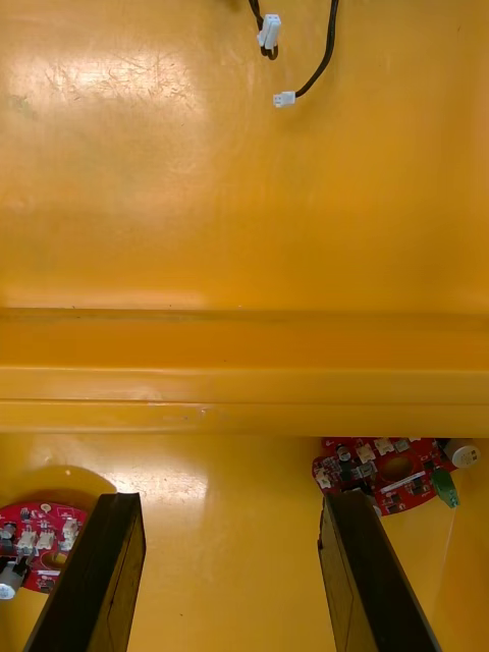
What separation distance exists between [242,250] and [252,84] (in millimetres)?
77

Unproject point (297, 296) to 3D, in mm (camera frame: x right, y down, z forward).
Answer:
(33, -10, 213)

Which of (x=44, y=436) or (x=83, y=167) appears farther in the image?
(x=44, y=436)

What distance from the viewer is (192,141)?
19.1 cm

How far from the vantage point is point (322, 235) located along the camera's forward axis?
0.668ft

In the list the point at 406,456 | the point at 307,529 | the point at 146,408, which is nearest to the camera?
the point at 146,408

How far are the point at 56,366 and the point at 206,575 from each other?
19.6 centimetres

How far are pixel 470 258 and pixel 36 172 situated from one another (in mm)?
224

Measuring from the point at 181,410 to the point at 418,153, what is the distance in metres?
0.163

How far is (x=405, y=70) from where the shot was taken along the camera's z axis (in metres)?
0.182

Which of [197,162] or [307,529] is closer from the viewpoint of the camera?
[197,162]

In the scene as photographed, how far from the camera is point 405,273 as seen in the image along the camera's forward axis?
20.9 cm

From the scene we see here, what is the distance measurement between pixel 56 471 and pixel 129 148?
19.2cm

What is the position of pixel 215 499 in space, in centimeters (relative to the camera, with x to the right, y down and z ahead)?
(-1.2, 11.4, 24.9)

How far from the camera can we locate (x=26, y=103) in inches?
7.33

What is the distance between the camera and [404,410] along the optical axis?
159 mm

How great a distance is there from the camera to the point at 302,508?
0.250 meters

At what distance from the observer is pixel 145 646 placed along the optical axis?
0.284 metres

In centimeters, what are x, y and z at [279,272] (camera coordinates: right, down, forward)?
(2.3, -2.3, 20.9)

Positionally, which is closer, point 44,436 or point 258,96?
point 258,96

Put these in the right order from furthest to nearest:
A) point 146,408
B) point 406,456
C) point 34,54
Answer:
point 406,456 > point 34,54 > point 146,408

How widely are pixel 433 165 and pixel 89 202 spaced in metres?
0.170

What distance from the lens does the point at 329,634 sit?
28.1 cm
